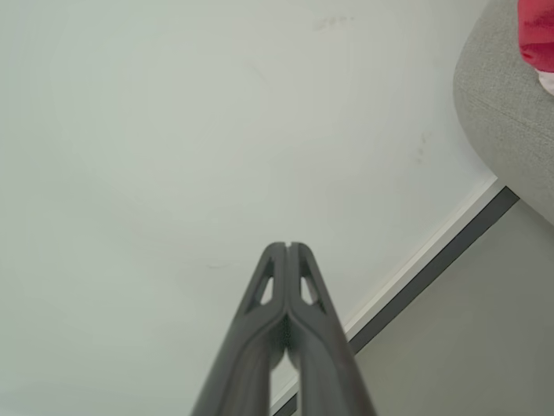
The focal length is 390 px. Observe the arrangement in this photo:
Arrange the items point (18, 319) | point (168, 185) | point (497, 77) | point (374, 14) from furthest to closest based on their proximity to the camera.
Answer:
point (18, 319)
point (168, 185)
point (374, 14)
point (497, 77)

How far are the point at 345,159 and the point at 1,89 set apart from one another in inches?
19.26

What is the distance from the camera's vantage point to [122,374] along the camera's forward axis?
806 mm

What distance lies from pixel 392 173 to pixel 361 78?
0.529 feet

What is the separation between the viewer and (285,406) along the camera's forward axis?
0.856 meters

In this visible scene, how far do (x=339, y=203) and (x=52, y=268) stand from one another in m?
0.509

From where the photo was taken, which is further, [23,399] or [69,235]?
[23,399]

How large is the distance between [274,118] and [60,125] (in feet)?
0.992

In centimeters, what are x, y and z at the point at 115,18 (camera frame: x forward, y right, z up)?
(49.2, -20.3, 23.6)

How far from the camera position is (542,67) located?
243 mm

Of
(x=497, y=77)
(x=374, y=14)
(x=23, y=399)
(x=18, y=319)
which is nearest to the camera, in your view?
(x=497, y=77)

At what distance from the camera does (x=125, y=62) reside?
0.518 metres

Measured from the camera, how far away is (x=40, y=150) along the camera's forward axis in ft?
1.864

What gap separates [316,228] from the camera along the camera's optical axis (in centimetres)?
65.5

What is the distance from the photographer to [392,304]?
74.8 centimetres

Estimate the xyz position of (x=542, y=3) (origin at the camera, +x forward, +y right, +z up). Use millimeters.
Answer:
(211, 149, 115)

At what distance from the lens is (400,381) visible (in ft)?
2.233

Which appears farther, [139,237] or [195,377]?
[195,377]

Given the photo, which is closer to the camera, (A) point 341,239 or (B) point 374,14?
(B) point 374,14

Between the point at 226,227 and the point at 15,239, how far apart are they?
35.1cm

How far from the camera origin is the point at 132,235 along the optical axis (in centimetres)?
64.4

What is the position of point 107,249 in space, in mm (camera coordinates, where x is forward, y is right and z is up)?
(654, -291, -71)

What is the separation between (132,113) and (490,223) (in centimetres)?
61.4
